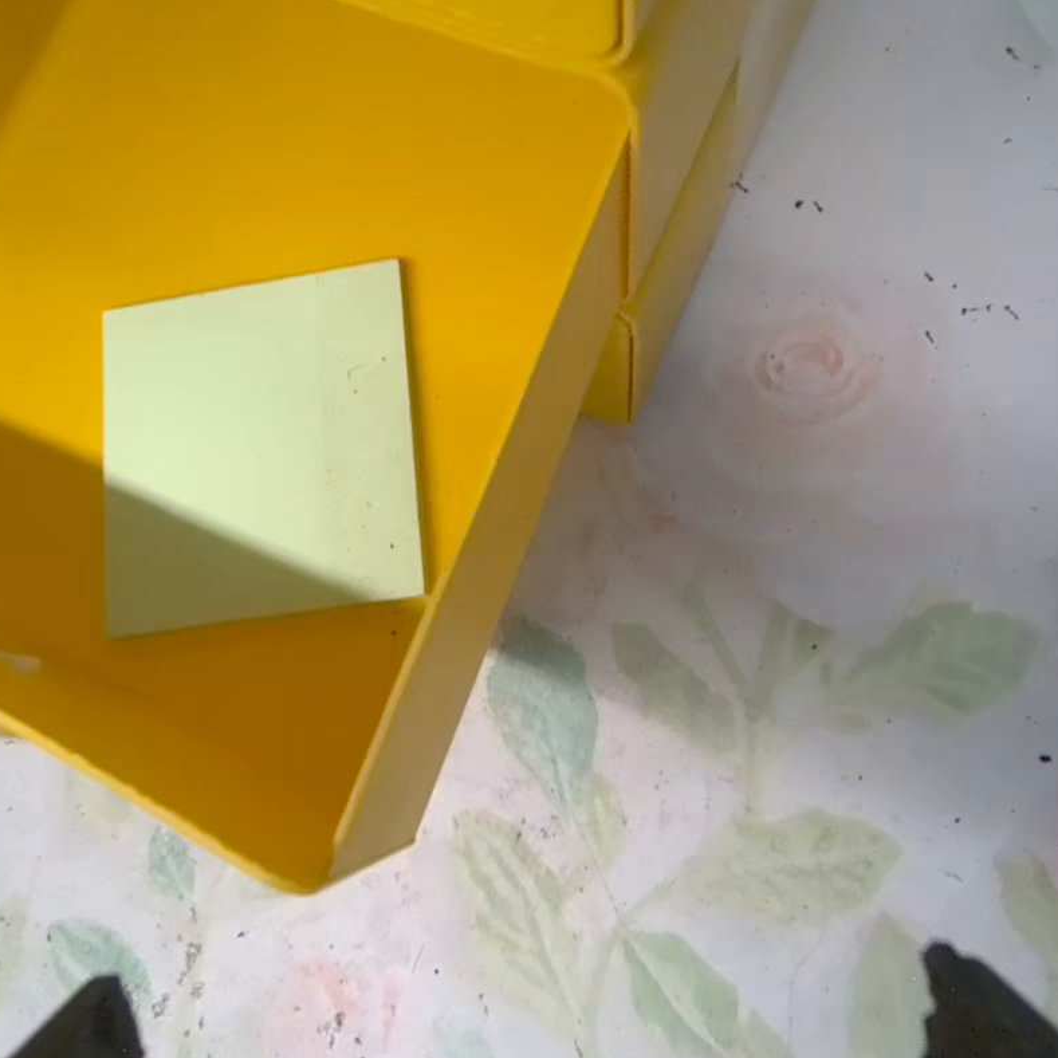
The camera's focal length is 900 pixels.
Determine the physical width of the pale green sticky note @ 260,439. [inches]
3.0in

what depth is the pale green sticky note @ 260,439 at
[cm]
21.3cm

